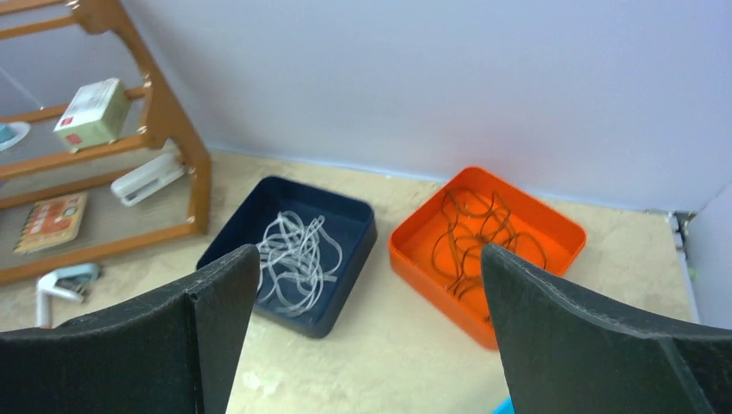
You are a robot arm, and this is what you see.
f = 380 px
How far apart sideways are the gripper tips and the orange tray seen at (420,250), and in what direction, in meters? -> For the orange tray seen at (420,250): 0.068 m right.
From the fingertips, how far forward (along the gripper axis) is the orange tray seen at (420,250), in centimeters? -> Approximately 20.4 cm.
